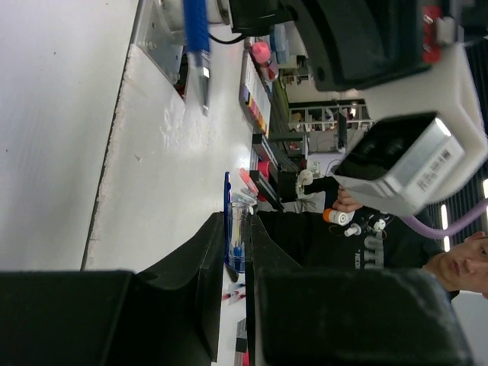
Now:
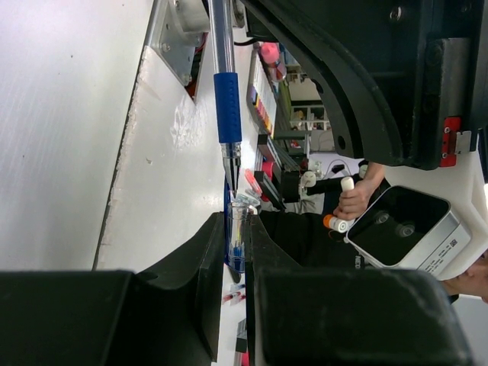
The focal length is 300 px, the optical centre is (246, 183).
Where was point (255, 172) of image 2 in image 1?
[251, 172]
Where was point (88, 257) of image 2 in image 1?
[76, 252]
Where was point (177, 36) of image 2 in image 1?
[163, 35]
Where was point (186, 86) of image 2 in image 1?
[175, 84]
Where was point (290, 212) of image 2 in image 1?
[289, 212]
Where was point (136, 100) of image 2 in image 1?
[123, 97]
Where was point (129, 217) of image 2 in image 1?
[119, 213]
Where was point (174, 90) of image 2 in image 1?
[163, 88]
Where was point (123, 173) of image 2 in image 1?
[112, 169]
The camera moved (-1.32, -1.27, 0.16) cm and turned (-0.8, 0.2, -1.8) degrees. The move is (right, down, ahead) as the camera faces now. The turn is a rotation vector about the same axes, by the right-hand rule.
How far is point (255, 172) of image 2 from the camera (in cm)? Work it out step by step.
Same point in image 1: (251, 172)
Lens distortion: small
Corrected for the turn = (251, 172) rotated by (0.8, -0.2, 1.8) degrees = (250, 168)
Shift in x = 250 − 255 = -5 px, too small to triangulate
Depth ≈ 80.8 cm
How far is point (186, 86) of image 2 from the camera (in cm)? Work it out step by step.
Same point in image 1: (175, 84)
Lens distortion: small
Corrected for the turn = (175, 84) rotated by (0.8, -0.2, 1.8) degrees = (177, 77)
Shift in x = 177 − 186 = -9 px, too small to triangulate
Depth ≈ 42.2 cm
